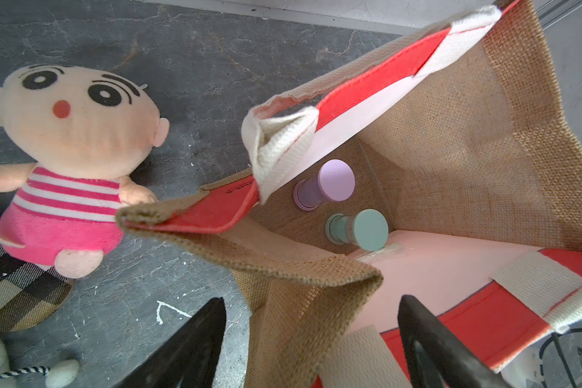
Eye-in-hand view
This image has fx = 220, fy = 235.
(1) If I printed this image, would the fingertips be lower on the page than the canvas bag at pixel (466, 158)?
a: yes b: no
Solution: a
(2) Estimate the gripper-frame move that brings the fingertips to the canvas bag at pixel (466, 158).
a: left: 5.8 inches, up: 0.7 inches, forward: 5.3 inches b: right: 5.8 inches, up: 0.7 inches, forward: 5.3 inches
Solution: b
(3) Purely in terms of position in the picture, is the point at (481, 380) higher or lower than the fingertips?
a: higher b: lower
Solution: b
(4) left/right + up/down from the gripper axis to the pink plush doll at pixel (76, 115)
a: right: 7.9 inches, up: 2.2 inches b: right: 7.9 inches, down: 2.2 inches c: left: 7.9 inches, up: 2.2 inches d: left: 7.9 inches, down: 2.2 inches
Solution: c
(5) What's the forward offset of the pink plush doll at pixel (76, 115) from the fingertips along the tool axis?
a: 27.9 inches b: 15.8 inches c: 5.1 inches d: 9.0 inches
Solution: c
